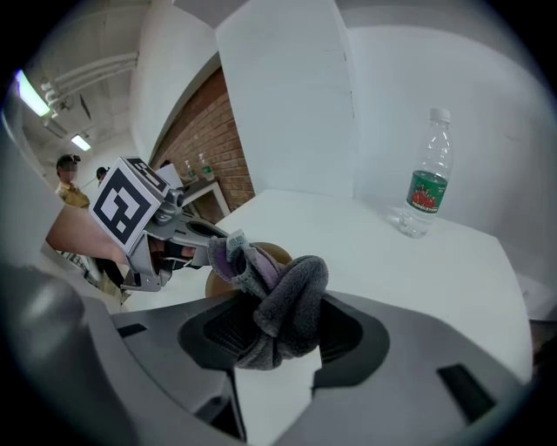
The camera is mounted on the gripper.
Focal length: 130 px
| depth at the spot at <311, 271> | 7.4 cm |
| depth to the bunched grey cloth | 6.5 cm |
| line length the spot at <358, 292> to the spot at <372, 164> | 28.2 cm |
